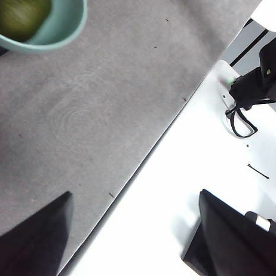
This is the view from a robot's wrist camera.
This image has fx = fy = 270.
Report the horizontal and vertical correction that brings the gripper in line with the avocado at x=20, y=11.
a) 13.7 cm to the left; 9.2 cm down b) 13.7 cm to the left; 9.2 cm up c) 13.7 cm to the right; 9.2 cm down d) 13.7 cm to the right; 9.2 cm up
b
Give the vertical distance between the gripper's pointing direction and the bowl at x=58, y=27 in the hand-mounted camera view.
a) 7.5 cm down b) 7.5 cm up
b
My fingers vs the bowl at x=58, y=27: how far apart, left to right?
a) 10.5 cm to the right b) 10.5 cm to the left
b
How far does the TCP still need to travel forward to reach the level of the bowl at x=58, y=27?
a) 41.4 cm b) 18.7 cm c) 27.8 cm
c
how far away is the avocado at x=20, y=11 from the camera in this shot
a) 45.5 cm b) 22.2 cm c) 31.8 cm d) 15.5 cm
c
